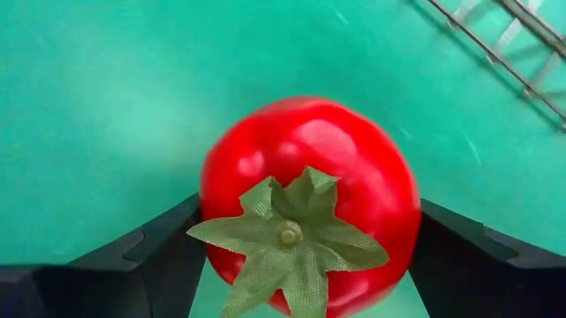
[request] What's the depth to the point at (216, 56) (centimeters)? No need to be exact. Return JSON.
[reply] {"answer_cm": 15}
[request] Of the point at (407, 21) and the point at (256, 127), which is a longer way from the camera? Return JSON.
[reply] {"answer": "point at (407, 21)"}
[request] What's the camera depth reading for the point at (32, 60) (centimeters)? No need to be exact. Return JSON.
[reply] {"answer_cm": 14}
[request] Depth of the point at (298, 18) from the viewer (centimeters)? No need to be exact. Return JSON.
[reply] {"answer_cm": 15}
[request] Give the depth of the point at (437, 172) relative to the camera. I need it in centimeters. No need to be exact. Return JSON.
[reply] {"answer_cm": 15}
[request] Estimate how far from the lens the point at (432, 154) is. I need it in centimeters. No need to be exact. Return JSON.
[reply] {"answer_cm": 15}
